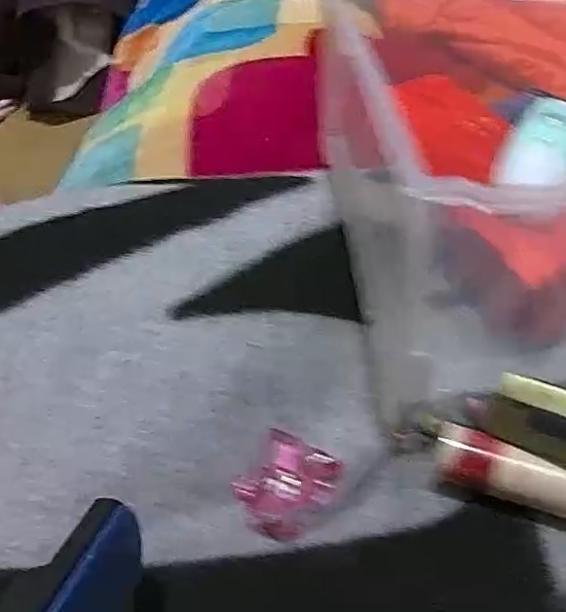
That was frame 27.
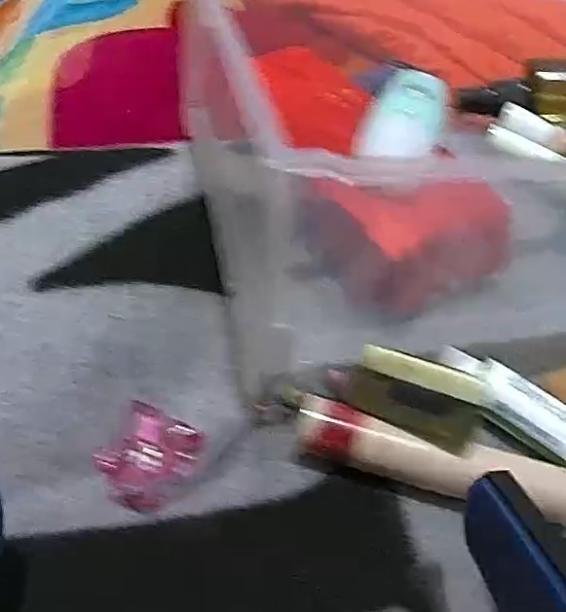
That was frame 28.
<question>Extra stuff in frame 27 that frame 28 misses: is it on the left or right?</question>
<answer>left</answer>
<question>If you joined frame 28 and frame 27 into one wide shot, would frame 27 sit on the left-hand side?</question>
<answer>yes</answer>
